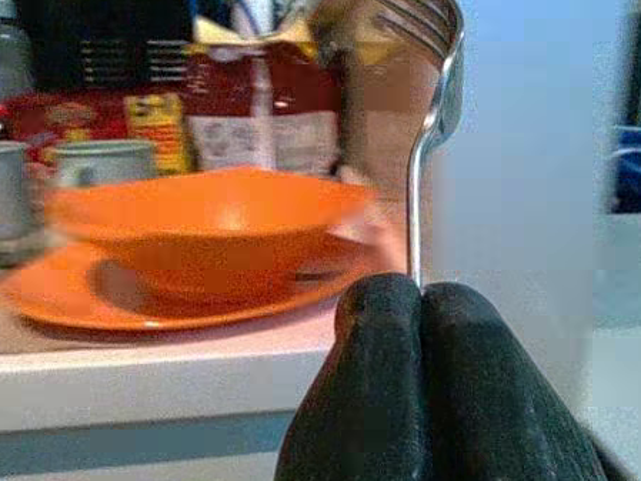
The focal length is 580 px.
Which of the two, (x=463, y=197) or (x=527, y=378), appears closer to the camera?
(x=527, y=378)

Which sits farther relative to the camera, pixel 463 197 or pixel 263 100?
pixel 263 100

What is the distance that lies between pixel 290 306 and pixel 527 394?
0.836 feet

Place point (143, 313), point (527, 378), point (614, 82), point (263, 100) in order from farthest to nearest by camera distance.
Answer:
1. point (263, 100)
2. point (143, 313)
3. point (614, 82)
4. point (527, 378)

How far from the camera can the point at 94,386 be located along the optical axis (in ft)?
0.945

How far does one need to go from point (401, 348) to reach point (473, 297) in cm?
2.3

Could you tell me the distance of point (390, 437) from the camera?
5.9 centimetres

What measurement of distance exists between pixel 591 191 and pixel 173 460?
0.250 metres

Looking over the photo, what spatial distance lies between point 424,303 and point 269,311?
0.746 ft

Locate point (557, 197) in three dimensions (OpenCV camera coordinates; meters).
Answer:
(0.118, -0.021, 0.281)

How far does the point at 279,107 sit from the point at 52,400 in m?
0.341

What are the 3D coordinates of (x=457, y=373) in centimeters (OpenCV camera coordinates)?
(1.7, 1.6, 6.8)

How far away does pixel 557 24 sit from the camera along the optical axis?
25.5 centimetres

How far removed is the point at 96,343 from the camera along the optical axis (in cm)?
29.7

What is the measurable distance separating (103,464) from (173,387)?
0.055 m

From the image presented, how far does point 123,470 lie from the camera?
11.59 inches

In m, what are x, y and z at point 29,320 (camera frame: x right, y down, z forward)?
(-0.154, 0.043, 0.320)

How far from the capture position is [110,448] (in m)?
0.303

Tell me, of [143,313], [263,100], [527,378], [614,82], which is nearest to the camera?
[527,378]

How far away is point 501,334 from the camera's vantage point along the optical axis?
0.075m

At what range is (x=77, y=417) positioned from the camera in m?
0.295

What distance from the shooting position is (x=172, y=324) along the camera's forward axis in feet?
0.975

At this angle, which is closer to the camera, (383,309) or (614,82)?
(383,309)
